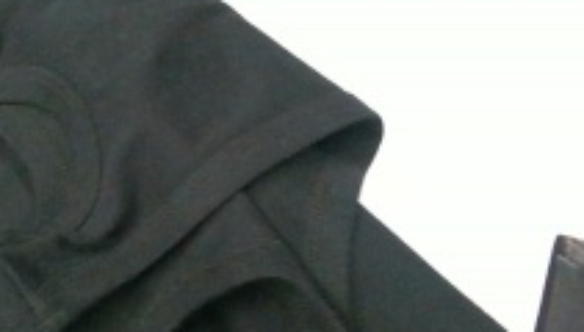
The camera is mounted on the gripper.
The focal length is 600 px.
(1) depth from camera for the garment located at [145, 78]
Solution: Roughly 22.5 centimeters
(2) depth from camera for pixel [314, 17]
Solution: Roughly 28.5 centimeters
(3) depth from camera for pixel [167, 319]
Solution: Roughly 19.3 centimeters
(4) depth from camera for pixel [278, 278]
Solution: Roughly 18.7 centimeters
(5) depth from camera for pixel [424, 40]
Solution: Roughly 27.4 centimeters
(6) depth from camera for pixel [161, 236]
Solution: Roughly 20.1 centimeters
